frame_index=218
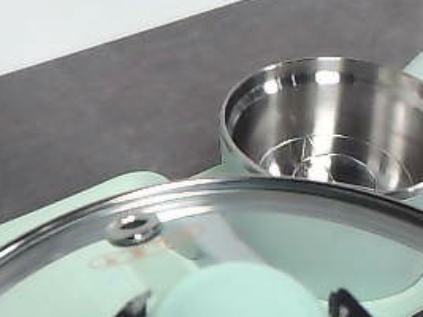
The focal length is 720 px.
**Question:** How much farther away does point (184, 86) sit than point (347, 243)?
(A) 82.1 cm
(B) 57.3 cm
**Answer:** (B) 57.3 cm

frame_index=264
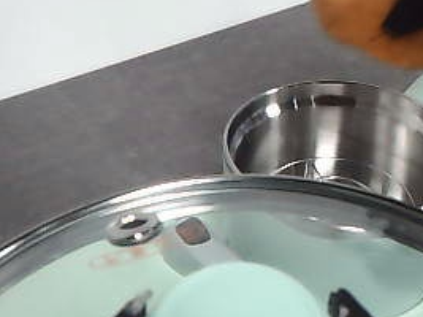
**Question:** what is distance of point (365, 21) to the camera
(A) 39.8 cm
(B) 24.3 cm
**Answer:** (A) 39.8 cm

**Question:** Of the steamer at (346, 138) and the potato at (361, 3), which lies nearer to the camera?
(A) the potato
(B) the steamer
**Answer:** (A) the potato

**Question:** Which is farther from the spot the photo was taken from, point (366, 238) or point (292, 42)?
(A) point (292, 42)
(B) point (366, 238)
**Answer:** (A) point (292, 42)

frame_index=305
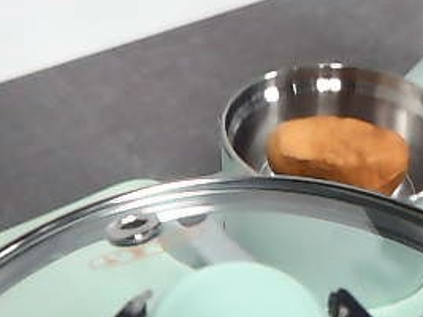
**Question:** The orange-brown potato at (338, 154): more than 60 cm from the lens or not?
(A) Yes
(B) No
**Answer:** (B) No

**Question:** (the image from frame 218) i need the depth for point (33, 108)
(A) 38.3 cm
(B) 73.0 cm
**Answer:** (B) 73.0 cm

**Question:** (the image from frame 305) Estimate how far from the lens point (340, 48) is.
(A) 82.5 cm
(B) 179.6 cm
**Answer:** (A) 82.5 cm

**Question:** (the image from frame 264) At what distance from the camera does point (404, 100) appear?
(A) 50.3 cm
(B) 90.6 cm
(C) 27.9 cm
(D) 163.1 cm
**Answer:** (A) 50.3 cm

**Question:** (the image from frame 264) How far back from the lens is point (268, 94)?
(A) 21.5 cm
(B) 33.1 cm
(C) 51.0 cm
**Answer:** (C) 51.0 cm

